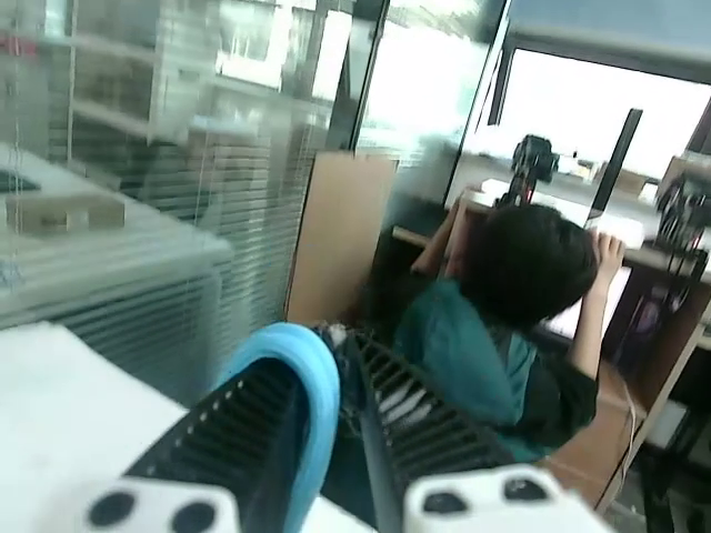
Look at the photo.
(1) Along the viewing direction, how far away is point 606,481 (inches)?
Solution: Roughly 51.7 in
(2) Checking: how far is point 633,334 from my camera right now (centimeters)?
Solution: Roughly 138.4 cm
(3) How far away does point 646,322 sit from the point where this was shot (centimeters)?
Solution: Roughly 135.9 cm
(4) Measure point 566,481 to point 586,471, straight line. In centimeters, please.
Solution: Roughly 6.4 cm
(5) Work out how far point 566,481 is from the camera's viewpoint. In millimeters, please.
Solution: Roughly 1357 mm
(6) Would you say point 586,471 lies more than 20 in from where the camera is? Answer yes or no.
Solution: Yes
